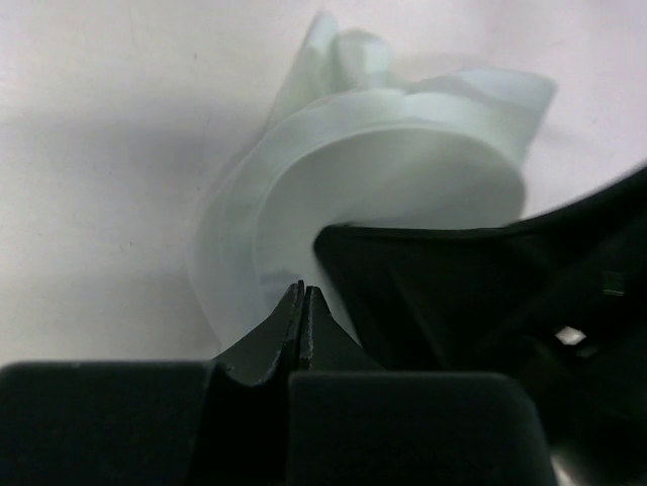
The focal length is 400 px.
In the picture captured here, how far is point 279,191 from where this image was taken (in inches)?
6.25

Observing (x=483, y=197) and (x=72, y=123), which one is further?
(x=483, y=197)

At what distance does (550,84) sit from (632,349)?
0.242 m

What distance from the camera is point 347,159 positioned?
15.9 centimetres

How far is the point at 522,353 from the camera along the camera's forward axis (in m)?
0.101

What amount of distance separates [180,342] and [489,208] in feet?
0.476

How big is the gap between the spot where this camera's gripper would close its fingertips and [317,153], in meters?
0.055

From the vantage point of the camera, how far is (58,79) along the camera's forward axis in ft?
0.397

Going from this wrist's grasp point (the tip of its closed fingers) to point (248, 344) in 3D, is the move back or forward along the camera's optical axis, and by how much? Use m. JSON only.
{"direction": "back", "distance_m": 0.060}

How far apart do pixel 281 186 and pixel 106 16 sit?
0.080 m

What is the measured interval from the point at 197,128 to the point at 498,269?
0.116 metres

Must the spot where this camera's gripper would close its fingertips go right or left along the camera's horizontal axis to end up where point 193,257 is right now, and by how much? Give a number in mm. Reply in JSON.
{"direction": "left", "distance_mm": 45}

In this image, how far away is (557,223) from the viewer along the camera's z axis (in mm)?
102

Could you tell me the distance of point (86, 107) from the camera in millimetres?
127

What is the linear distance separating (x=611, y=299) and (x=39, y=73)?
0.167 meters

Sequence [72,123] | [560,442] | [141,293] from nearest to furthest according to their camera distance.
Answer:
[560,442] < [72,123] < [141,293]

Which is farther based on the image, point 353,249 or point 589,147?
point 589,147

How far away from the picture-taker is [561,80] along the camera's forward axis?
28.2 cm

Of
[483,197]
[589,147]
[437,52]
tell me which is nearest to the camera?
[483,197]

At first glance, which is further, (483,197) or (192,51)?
(483,197)

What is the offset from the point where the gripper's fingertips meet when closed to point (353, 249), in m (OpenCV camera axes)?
(0.018, -0.016, 0.006)

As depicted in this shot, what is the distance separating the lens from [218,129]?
15.2cm

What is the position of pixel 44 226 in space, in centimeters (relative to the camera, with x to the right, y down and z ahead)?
(-9.0, -0.6, 12.7)

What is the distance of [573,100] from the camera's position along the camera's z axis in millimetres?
298

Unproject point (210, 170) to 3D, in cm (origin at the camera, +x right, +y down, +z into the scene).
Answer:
(-4.3, -2.9, 15.4)

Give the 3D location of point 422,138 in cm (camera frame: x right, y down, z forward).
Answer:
(4.0, -4.3, 16.0)

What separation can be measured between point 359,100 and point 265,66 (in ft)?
0.132
